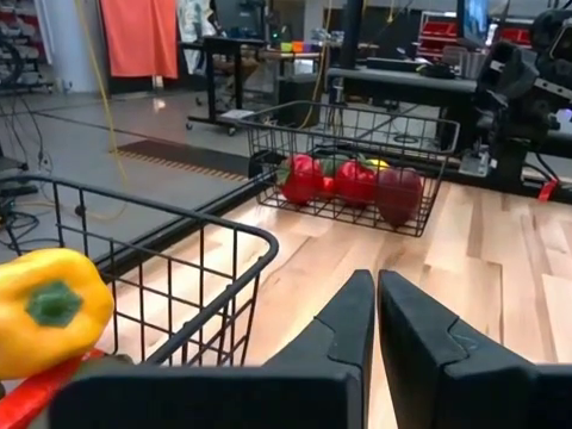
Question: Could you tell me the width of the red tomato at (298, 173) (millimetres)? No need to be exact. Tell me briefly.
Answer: Close to 66 millimeters.

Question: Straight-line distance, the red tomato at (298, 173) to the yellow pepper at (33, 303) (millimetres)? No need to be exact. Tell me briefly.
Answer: ~360 millimeters

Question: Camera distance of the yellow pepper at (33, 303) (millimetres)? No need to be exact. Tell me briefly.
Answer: It's 219 millimeters away.

